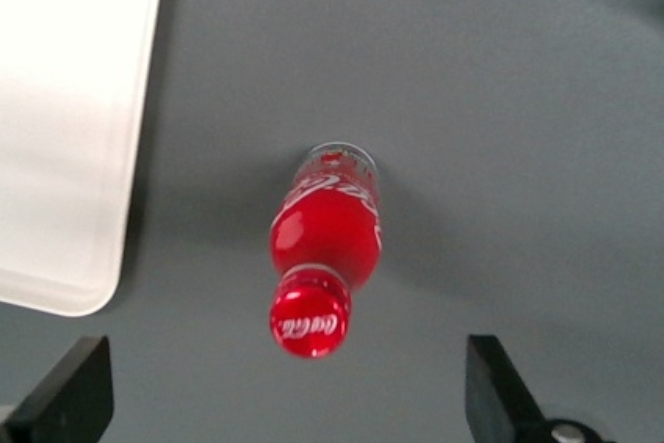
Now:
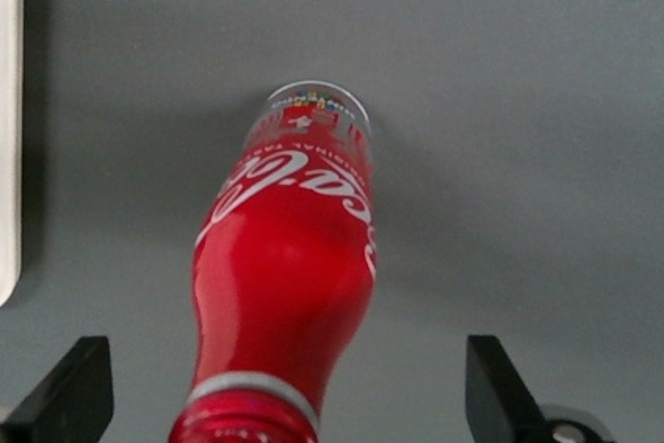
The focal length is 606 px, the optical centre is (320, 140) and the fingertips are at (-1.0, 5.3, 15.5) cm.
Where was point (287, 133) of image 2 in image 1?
[325, 168]
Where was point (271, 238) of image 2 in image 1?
[321, 211]
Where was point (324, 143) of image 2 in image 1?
[349, 173]
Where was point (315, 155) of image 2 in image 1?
[344, 178]
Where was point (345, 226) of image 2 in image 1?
[363, 212]
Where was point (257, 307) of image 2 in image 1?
[314, 241]
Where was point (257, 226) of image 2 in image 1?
[312, 206]
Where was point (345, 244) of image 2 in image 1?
[363, 223]
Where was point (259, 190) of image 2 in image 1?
[312, 191]
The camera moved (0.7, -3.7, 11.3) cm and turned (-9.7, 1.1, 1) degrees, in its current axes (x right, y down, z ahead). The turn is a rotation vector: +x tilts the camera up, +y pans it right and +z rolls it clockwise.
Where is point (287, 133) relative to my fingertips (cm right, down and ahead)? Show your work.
Match in image 1: (325, 168)
Lens distortion: small
Without the rotation = (325, 168) rotated by (9.7, -1.1, -1) degrees = (313, 65)
Shift in y = 65 − 133 = -68 px
Pixels from centre = 65 − 140 = -75 px
Depth = (focal length × move down − pixels from centre × move ahead) ÷ shift = (606 × (-3.7) − (-75) × 11.3) ÷ (-68) = (-2242.2 − (-847.5)) ÷ (-68) = -1394.7 ÷ (-68) = 20.5 cm
Right of the camera = (x − centre x) × depth ÷ focal length = (287 − 320) × 20.5 ÷ 606 = -1.1 cm
Down from the camera = (y − centre y) × depth ÷ focal length = (133 − 140) × 20.5 ÷ 606 = -0.2 cm
From the fingertips = (right, down, depth) − fingertips = (-1.1, -0.2, 20.5) − (-1.0, 5.3, 15.5) = (-0.1, -5.5, 5.0) cm
Would the fingertips close on that exact spot? no
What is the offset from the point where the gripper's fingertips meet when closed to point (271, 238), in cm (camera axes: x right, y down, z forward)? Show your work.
Match in image 1: (321, 211)
Lens distortion: small
Without the rotation = (321, 211) rotated by (9.7, -1.1, -1) degrees = (310, 108)
Shift in y = 108 − 238 = -130 px
Pixels from centre = 108 − 140 = -32 px
Depth = (focal length × move down − pixels from centre × move ahead) ÷ shift = (606 × (-3.7) − (-32) × 11.3) ÷ (-130) = (-2242.2 − (-361.6)) ÷ (-130) = -1880.6 ÷ (-130) = 14.5 cm
Right of the camera = (x − centre x) × depth ÷ focal length = (271 − 320) × 14.5 ÷ 606 = -1.2 cm
Down from the camera = (y − centre y) × depth ÷ focal length = (238 − 140) × 14.5 ÷ 606 = 2.3 cm
From the fingertips = (right, down, depth) − fingertips = (-1.2, 2.3, 14.5) − (-1.0, 5.3, 15.5) = (-0.2, -3.0, -1.0) cm
Would the fingertips close on that exact spot? no
